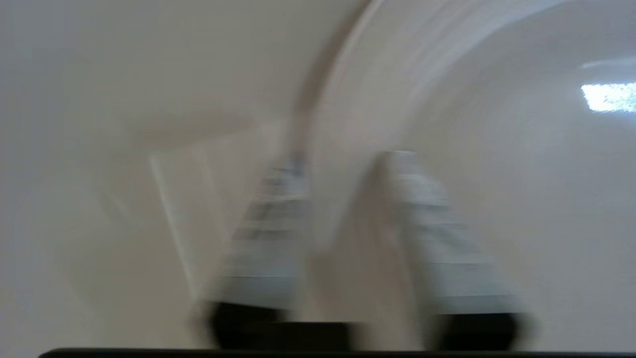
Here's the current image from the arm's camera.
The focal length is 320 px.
Quick one: depth of the point at x=114, y=274 (inches)? A rough figure will do. Reply in plain English.
Roughly 6 inches.
Depth of the point at x=55, y=167 from the viewer (inches)? A rough figure will do. Reply in plain English.
I'd estimate 6 inches.
Distance of the point at x=151, y=313 from the lens (inches)? A rough figure will do. Reply in plain English.
Roughly 6 inches.
How far from the camera would you say the point at x=27, y=170 is (inches)? A rough figure will do. Reply in plain English.
Around 6 inches.
What is the Euclidean distance between the point at x=137, y=327 and the point at x=27, y=170 (inches)? A rough figure will do. Reply in plain English.
Around 4 inches.
What's the z-distance of the point at x=137, y=327 from the camera (inches)? A rough figure will do. Reply in plain English.
Approximately 6 inches.
The point at x=151, y=313 to the point at x=114, y=274, how far (inches)? A rough figure will do. Reply in plain English.
Best guess: 1 inch.
